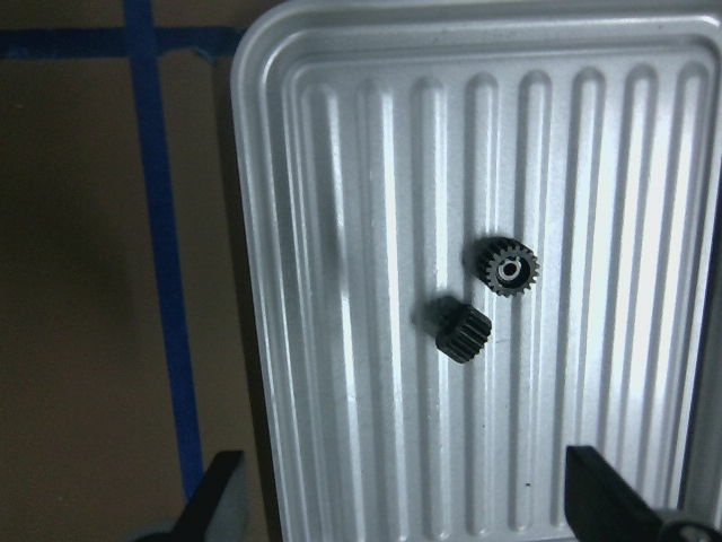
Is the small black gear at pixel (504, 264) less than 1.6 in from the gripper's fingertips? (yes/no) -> no
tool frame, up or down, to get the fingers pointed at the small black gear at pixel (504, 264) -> up
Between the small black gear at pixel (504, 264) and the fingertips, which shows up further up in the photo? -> the small black gear at pixel (504, 264)
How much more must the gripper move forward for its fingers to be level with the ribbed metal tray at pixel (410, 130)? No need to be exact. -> 0.05 m
